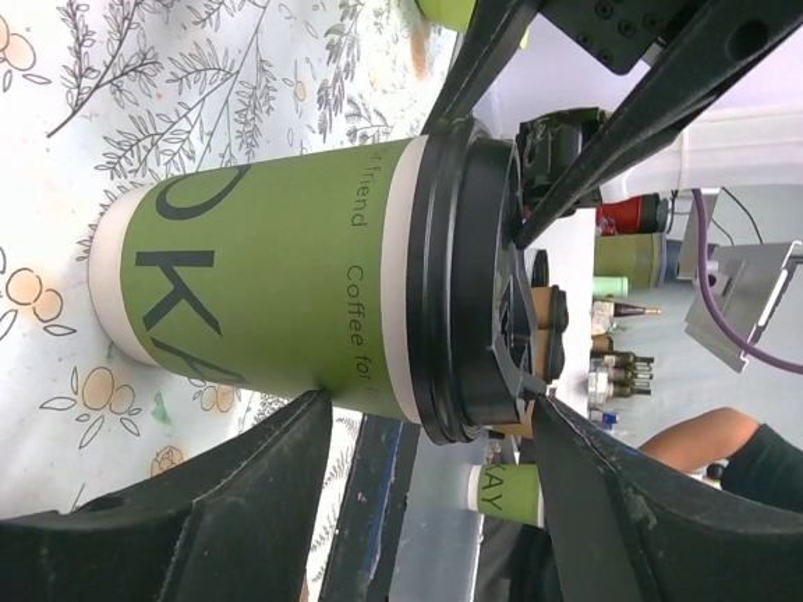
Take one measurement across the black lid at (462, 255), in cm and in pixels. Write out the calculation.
Physical span ≈ 7.6 cm
Edge pixels: (447, 127), (483, 426)
Apparent span = √((483 − 447)² + (426 − 127)²) = 301 px
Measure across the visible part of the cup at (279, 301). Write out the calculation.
Physical span ≈ 12.9 cm
Edge pixels: (100, 322), (524, 274)
Apparent span = √((524 − 100)² + (322 − 274)²) = 427 px
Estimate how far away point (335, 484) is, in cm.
32.5
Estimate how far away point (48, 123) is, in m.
0.143
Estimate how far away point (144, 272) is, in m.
0.151
